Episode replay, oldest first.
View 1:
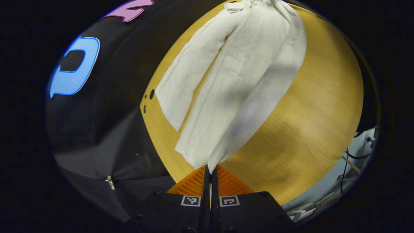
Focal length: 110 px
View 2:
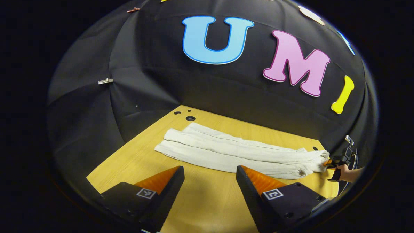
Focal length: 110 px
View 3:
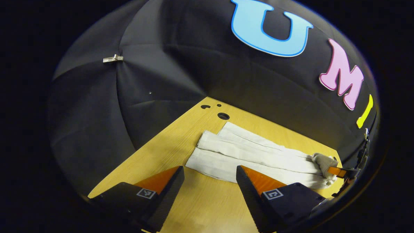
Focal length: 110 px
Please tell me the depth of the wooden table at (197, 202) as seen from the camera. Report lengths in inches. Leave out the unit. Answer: 6.3
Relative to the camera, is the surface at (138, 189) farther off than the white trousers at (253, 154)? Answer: no
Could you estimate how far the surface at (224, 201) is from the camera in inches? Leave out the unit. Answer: 6.6
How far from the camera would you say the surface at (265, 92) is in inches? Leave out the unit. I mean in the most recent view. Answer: 16.2
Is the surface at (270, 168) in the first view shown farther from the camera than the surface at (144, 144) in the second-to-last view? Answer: no
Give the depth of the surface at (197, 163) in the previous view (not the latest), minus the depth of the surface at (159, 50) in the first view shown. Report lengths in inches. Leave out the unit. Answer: -4.2
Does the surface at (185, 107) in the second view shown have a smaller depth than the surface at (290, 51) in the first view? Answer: no
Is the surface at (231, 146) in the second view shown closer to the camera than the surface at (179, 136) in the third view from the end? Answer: no
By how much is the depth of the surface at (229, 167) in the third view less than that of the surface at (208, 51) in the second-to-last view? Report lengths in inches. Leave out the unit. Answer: 6.9
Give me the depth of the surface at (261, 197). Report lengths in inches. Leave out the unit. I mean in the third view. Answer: 2.5
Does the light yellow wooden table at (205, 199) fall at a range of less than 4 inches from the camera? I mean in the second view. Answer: no
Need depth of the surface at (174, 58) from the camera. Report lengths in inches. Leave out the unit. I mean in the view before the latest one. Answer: 19.1
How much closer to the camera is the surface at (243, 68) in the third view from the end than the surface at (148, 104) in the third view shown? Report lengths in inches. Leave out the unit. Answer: 11.7
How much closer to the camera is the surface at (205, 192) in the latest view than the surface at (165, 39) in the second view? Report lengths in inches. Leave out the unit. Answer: 9.2
